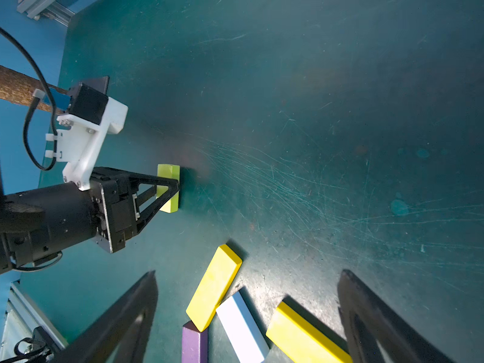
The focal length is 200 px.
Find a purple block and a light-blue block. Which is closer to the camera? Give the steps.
Purple block: pixel (195, 339), depth ≈ 24.0 cm
Light-blue block: pixel (246, 337), depth ≈ 21.2 cm
Compare the depths: 21.2 < 24.0
Answer: light-blue block
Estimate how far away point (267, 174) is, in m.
0.233
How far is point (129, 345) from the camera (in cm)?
8.0
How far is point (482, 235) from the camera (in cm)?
14.7
